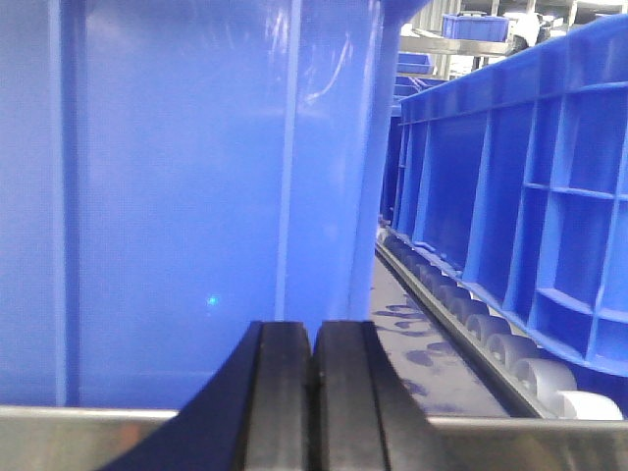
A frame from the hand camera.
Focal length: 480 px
The surface at <17, 79> lies at roughly 17 cm from the camera.
Between the surface at <290, 364> and the surface at <173, 393>, the lens is nearest to the surface at <290, 364>.
Between the surface at <107, 299> and the surface at <200, 410>, the one that comes first in depth is the surface at <200, 410>.
The distance from the camera to the surface at <90, 243> is 17 cm.
